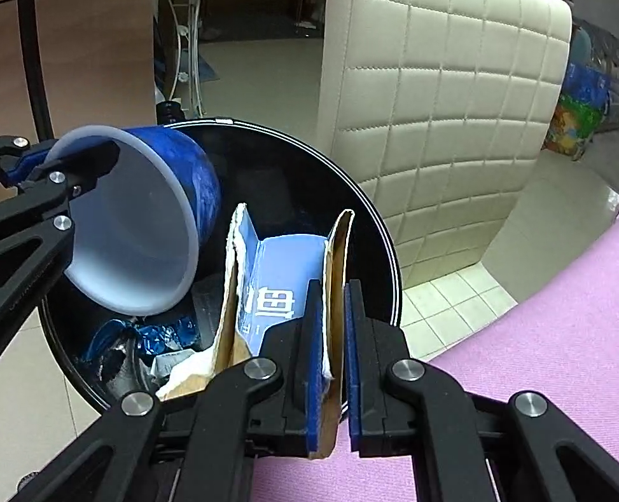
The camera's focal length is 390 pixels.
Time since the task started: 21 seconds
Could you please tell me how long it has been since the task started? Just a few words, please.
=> 21 seconds
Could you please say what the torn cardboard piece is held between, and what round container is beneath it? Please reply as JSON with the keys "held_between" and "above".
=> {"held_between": "black gripper jaws", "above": "black bin"}
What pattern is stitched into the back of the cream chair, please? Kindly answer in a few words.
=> A grid of stitched squares
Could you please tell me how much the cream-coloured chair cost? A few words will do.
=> Can't tell from the photo.
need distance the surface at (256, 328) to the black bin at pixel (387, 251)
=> 6.2 inches
